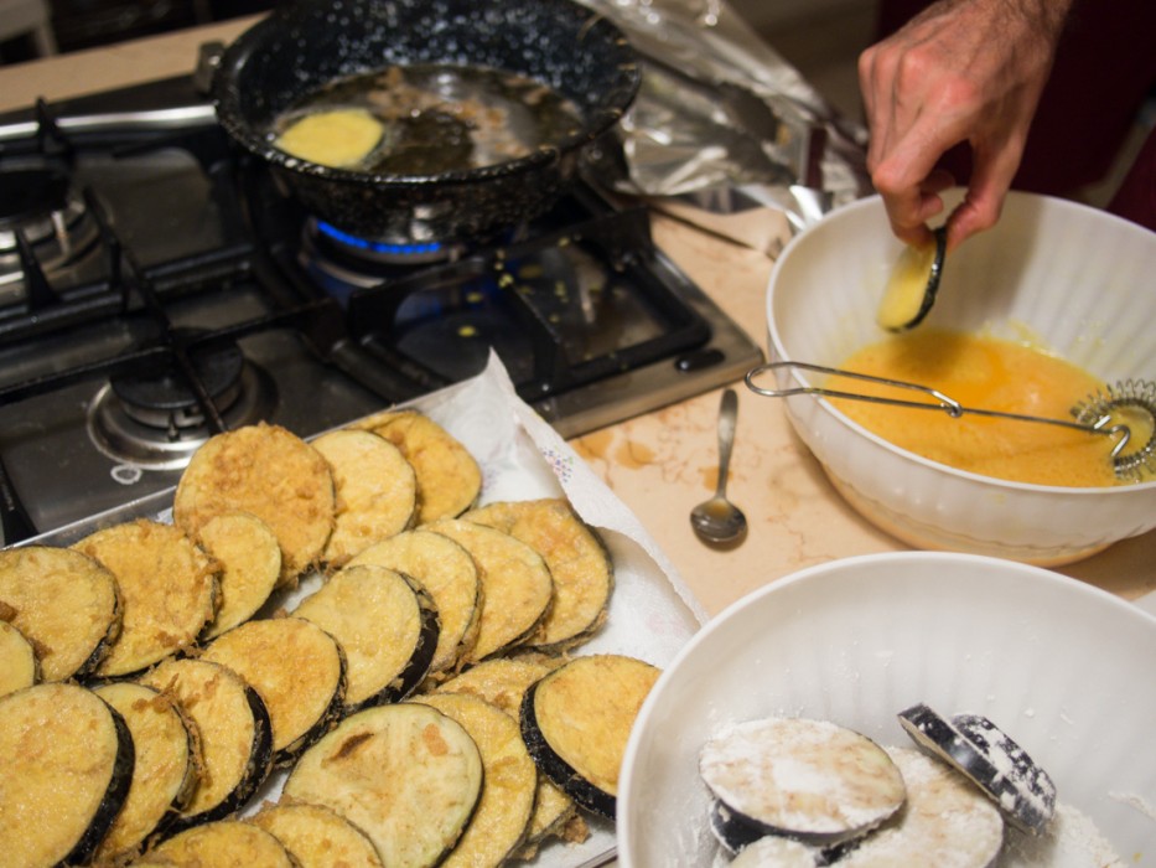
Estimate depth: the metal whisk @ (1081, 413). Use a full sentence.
The distance from the camera to the metal whisk @ (1081, 413) is 86.1 centimetres.
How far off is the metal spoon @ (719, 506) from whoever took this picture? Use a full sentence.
Measured from the camera, the metal spoon @ (719, 506) is 85.5 centimetres away.
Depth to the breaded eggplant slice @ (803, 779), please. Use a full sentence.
The distance between the lens and the breaded eggplant slice @ (803, 779) is 66.4 centimetres.
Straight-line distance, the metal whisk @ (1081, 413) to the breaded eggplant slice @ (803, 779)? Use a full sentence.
The estimated distance from the breaded eggplant slice @ (803, 779) to the metal whisk @ (1081, 413) is 31.7 centimetres.
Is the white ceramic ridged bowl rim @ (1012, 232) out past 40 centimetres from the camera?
yes
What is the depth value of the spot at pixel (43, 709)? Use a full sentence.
The picture puts the spot at pixel (43, 709) at a depth of 70.1 centimetres.
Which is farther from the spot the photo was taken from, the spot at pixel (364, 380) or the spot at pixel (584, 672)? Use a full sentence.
Ranking the spot at pixel (364, 380) and the spot at pixel (584, 672) by depth, the farther comes out as the spot at pixel (364, 380).
